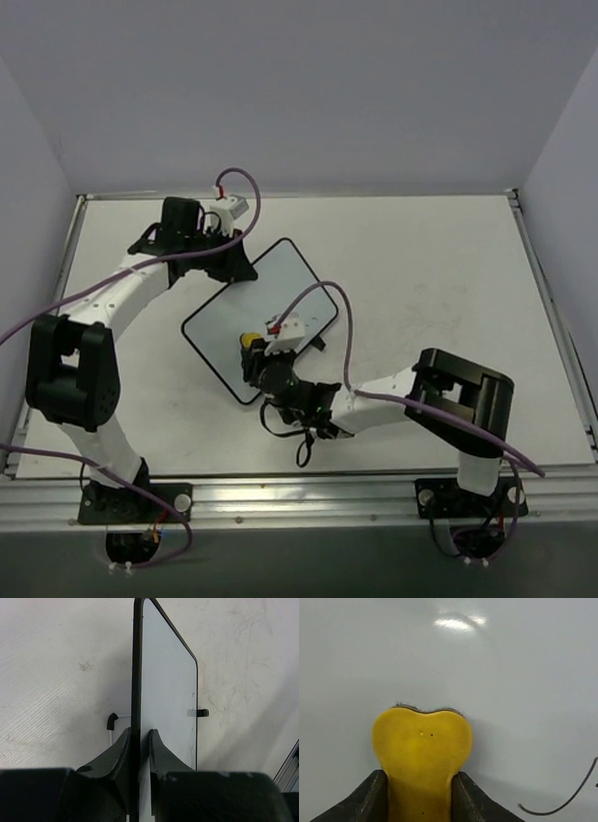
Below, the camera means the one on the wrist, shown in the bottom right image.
Looking at the yellow-orange eraser at column 420, row 777 and the spot at column 461, row 802, what sits nearer the lens is the spot at column 461, row 802.
The camera is separated from the board at column 405, row 628 by 152 millimetres.
The spot at column 502, row 804 sits 160 millimetres from the camera.
